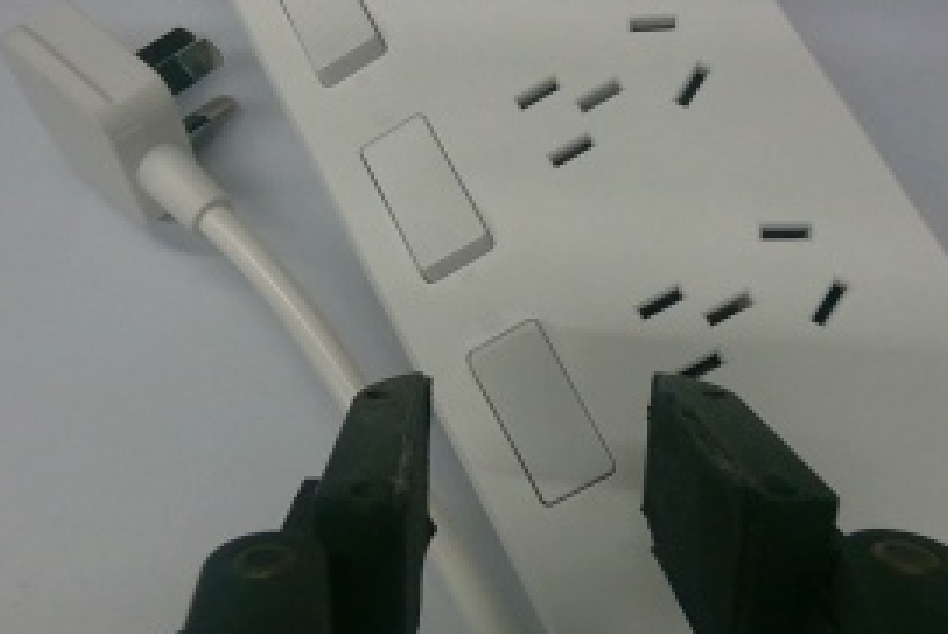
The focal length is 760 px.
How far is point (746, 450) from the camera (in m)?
0.079
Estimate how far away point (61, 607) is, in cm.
16.8
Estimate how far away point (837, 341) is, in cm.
12.1
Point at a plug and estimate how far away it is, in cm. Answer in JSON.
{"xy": [99, 85], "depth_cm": 14.0}
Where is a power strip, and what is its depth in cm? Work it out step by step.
Pixel: (627, 215)
Edge pixels: (452, 443), (916, 213)
Apparent size = √((916 - 452)² + (443 - 213)²) = 518 px
True size ≈ 8.4 cm
Depth = focal length × true size / apparent size = 760 × 8.4 / 518 = 12.3 cm
